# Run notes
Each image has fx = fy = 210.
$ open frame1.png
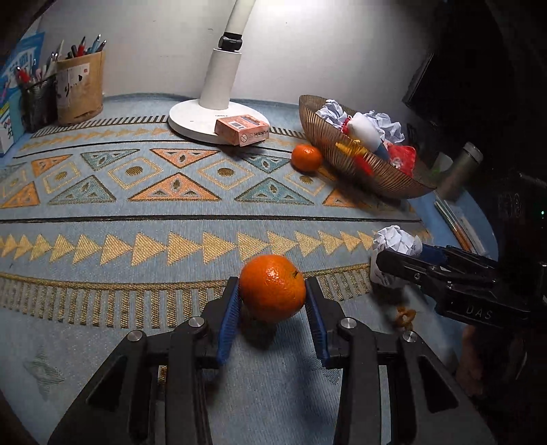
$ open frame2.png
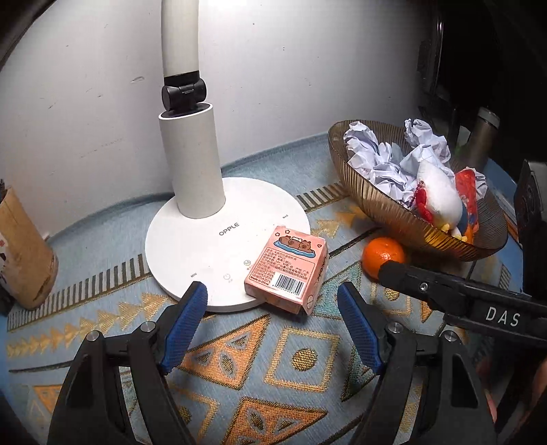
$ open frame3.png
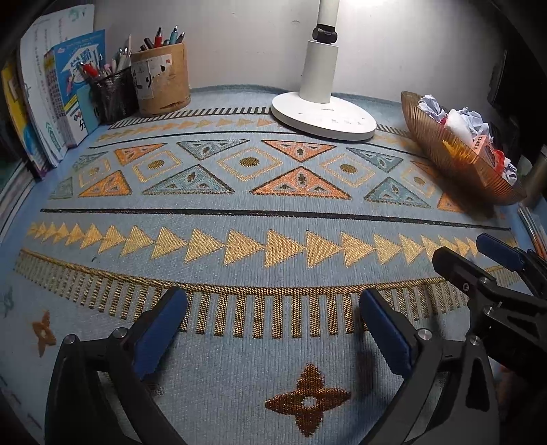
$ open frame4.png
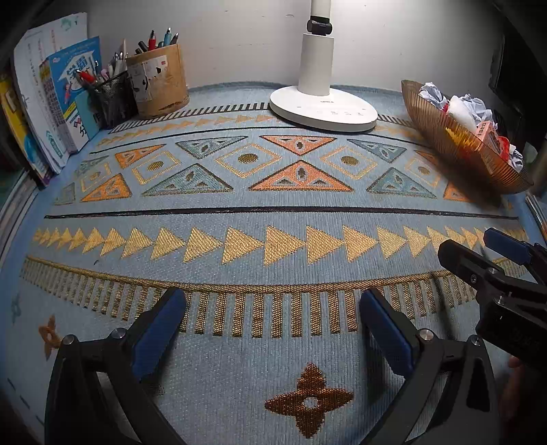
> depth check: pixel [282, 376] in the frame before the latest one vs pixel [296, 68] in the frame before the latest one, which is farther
Pixel [296, 68] in the frame before the latest one.
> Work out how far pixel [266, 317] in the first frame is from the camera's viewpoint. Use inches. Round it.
4 inches.
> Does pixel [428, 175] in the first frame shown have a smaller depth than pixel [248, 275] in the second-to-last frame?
No.
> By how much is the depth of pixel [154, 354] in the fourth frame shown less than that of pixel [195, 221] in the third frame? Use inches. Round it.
3 inches.
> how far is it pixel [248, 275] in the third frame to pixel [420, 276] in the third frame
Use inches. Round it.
5 inches.
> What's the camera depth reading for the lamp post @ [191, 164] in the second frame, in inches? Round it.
6 inches.
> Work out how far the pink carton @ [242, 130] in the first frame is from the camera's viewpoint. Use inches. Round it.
8 inches.
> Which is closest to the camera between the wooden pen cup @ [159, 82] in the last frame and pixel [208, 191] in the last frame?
Pixel [208, 191] in the last frame.
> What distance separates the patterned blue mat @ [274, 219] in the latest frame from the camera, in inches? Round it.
6 inches.
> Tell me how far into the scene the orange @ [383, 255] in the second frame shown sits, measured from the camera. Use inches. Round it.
6 inches.
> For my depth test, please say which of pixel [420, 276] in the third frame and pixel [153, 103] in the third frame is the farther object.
Pixel [153, 103] in the third frame.
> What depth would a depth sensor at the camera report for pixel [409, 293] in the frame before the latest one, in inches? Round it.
5 inches.
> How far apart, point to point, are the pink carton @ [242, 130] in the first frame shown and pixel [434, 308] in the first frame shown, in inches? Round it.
12 inches.
